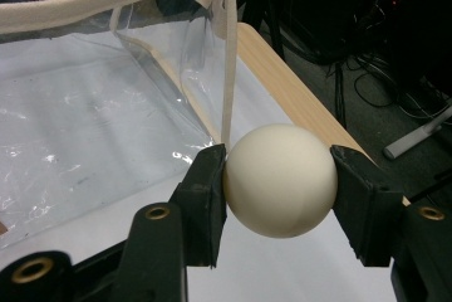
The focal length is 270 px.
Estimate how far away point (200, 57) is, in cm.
28.4
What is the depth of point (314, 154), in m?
0.087
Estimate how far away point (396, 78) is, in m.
1.581
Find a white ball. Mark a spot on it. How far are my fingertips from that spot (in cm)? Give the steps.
Where the fingertips would meet: pixel (277, 166), depth ≈ 11.2 cm
White ball: pixel (280, 173), depth ≈ 8.2 cm
Ahead = object depth - fingertip depth = 8.2 - 11.2 = -3.0 cm
Right of the fingertips ≈ -0.1 cm
Down from the fingertips ≈ 0.0 cm
Total distance = sqrt(ahead^2 + right^2 + down^2) = sqrt((-3.0)^2 + (-0.1)^2 + 0.0^2) = 3.0 cm
